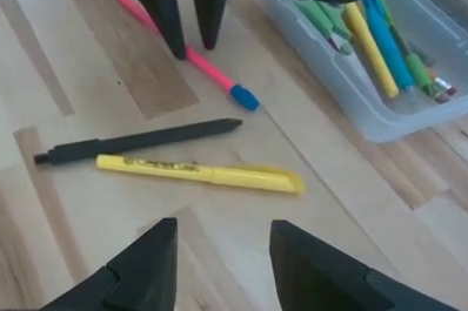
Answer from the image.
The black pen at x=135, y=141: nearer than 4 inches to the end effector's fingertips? No
